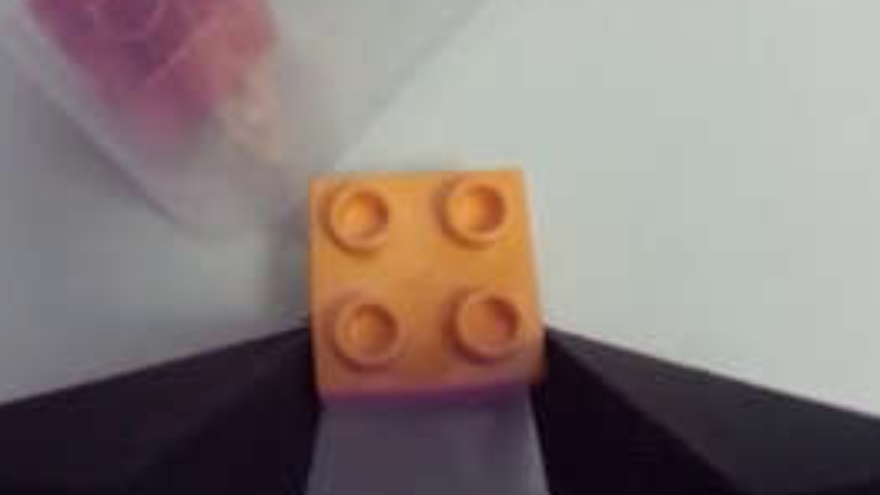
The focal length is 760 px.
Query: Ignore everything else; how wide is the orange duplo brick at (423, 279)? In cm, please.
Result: 2.9 cm
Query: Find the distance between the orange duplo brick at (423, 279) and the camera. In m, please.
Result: 0.097 m
